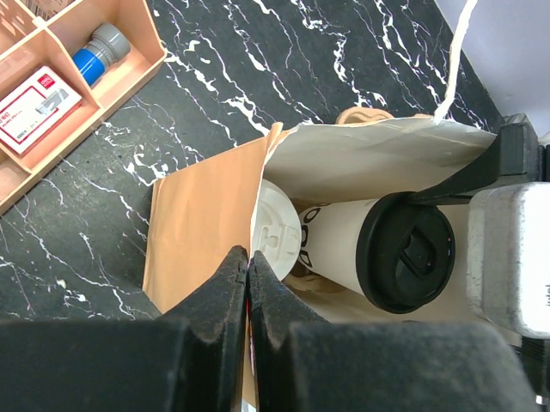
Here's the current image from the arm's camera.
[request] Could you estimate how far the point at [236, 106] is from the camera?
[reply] 0.423 metres
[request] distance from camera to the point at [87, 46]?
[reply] 0.325 metres
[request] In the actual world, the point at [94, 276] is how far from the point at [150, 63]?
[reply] 0.219 metres
